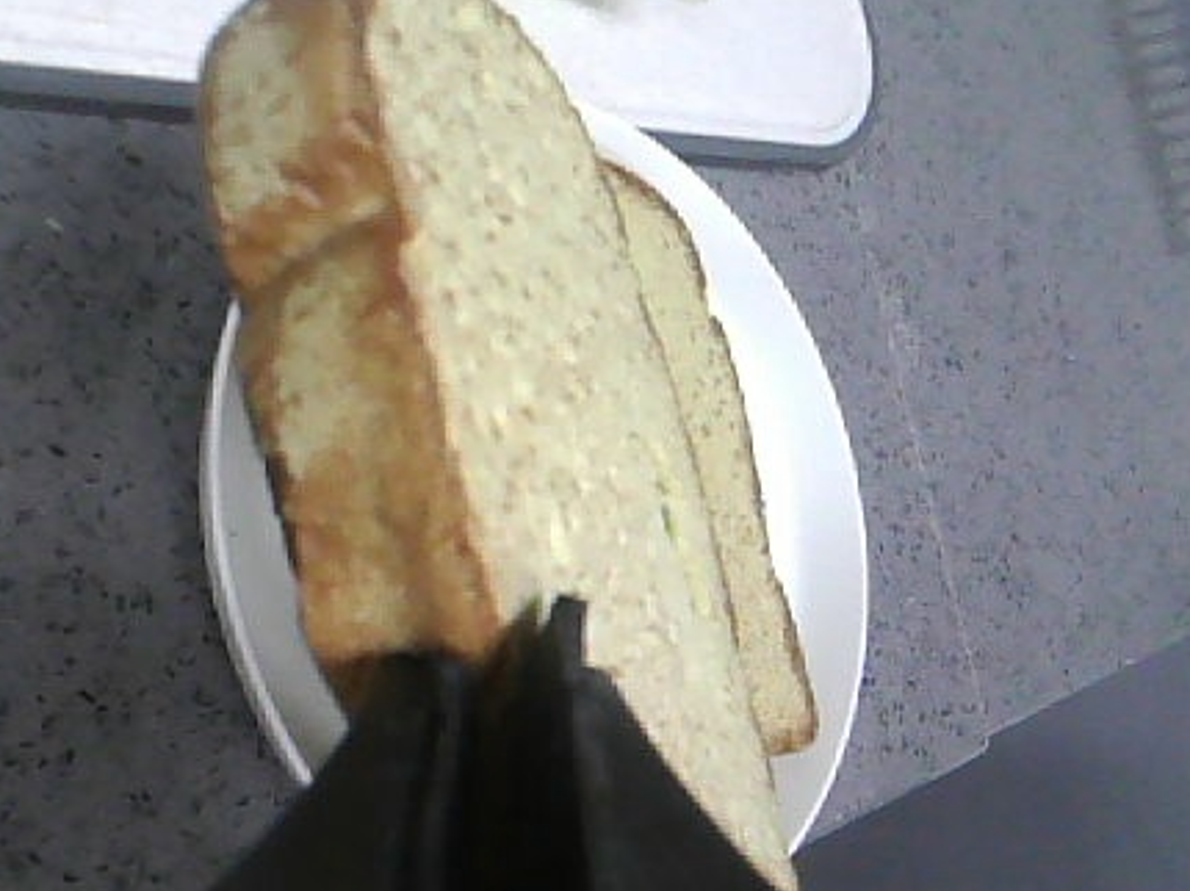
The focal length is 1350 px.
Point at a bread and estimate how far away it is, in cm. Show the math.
Location: (676, 294)
Opposite edges: (647, 183), (801, 749)
Apparent size = √((801 - 647)² + (749 - 183)²) = 587 px
Actual size ≈ 13.8 cm
Distance from the camera = focal length · actual size / apparent size = 1350 · 13.8 / 587 = 31.7 cm
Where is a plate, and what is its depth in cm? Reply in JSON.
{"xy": [803, 460], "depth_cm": 34.9}
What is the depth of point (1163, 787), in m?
1.045
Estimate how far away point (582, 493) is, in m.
0.143
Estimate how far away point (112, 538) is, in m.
0.240
